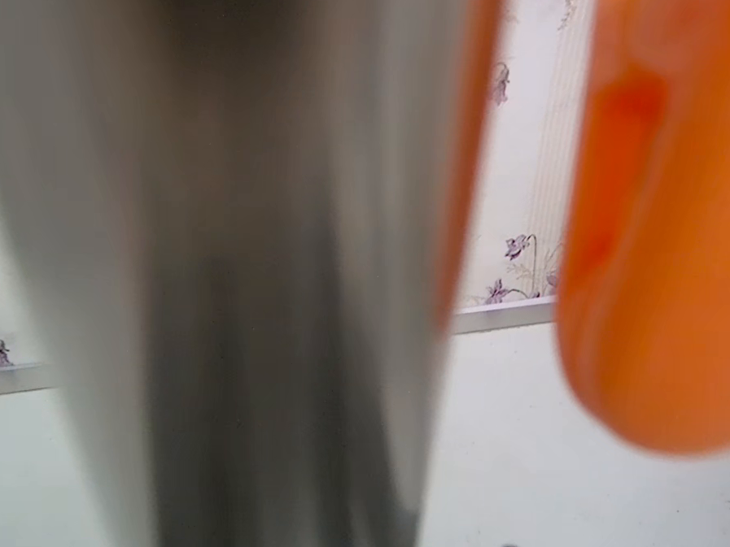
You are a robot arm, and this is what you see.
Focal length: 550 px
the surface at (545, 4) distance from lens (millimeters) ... 343
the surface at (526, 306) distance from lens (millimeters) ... 434
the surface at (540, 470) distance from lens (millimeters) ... 303
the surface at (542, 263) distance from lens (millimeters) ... 442
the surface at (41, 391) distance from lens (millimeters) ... 328
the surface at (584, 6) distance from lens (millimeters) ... 350
